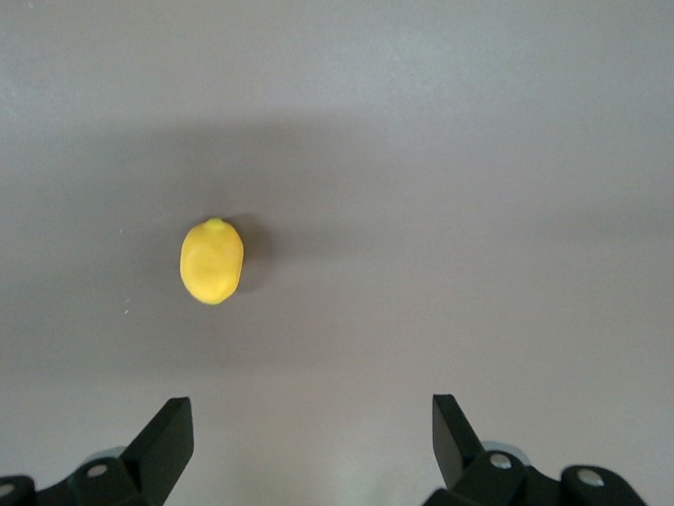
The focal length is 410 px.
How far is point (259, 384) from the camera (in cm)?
51.1
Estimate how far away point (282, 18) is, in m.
0.372
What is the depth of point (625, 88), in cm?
39.8
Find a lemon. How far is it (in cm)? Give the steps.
Location: (212, 261)
Endpoints: (204, 303), (219, 219)
Span in pixels = √((219 − 204)² + (303 − 219)²) = 85 px
Physical span ≈ 8.7 cm
Distance = focal length × physical span ÷ span in pixels = 410 × 8.7 ÷ 85 = 42.0 cm
